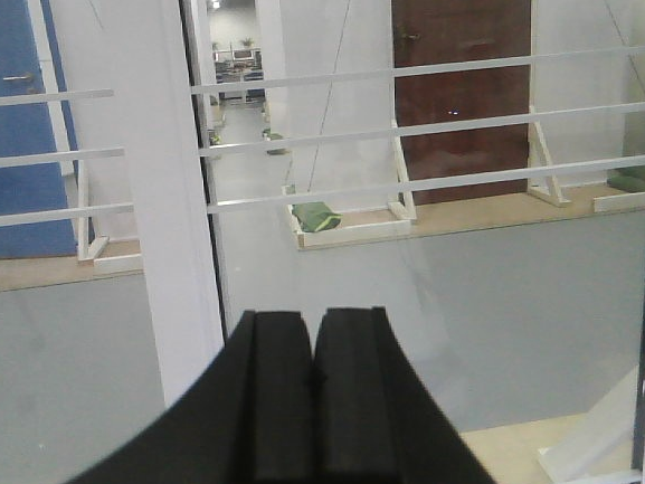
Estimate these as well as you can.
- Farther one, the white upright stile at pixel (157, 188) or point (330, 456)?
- The white upright stile at pixel (157, 188).
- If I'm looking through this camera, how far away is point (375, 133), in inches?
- 23.6 inches.
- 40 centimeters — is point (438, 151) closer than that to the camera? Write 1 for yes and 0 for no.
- 0
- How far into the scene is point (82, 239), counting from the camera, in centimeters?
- 65.7 centimeters.
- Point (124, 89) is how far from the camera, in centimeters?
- 51.8 centimeters.
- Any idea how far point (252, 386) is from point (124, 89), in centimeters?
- 49.2 centimeters.
